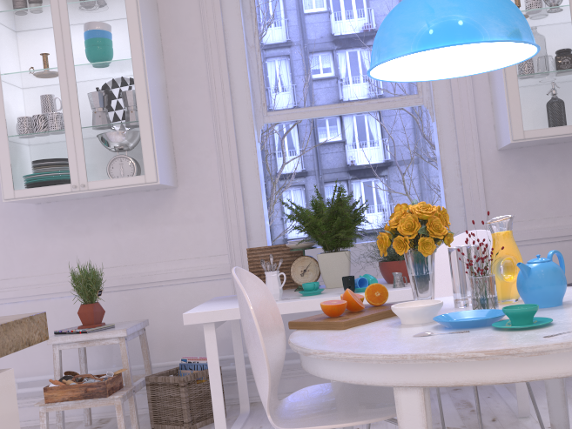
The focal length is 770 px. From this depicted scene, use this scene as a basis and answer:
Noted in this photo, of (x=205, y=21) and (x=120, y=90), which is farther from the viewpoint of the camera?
(x=205, y=21)

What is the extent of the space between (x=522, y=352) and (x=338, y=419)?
0.56 metres

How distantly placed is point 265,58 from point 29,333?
11.5 feet

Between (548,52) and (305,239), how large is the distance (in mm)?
1542

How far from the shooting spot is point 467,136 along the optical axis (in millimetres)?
4231

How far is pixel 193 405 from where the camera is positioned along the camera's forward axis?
3.84 meters

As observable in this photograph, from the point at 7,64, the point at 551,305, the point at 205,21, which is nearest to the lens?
the point at 551,305

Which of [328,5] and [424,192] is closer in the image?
[328,5]

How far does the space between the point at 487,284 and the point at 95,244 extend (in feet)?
9.31

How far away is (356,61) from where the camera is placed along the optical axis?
4.45 m

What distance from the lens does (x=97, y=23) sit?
4040 millimetres

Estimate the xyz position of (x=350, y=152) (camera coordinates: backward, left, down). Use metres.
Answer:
(-7.64, -0.64, -0.61)

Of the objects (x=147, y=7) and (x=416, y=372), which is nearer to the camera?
(x=416, y=372)

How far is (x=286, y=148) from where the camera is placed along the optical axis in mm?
7699

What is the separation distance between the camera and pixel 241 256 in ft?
14.3

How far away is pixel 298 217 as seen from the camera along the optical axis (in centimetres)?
372

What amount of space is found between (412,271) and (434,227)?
0.53ft

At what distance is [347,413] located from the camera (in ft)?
6.57

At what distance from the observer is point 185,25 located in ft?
14.4

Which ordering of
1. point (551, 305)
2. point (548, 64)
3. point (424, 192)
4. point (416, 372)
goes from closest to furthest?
1. point (416, 372)
2. point (551, 305)
3. point (548, 64)
4. point (424, 192)

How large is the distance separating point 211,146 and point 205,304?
42.4 inches

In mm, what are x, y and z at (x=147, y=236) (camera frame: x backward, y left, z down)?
(-4410, 777, 123)

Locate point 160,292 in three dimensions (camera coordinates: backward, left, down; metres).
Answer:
(-4.40, 0.70, 0.44)
